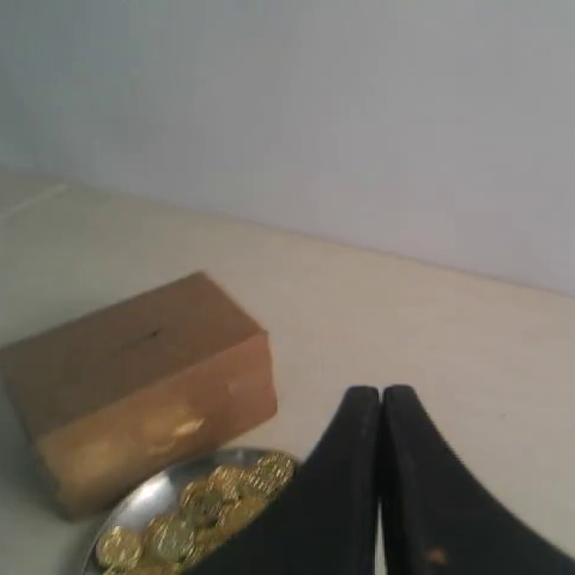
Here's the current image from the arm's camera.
(1) With 12 o'clock as straight ahead, which is closer to the direction of the coins at [200, 510] for a viewer at the camera looking where it looks: 3 o'clock or 9 o'clock?
Solution: 9 o'clock
(2) Which side of the coins at [200, 510] do I put my fingers on to slide it closer to the gripper, right or left, in the camera view?
Solution: left
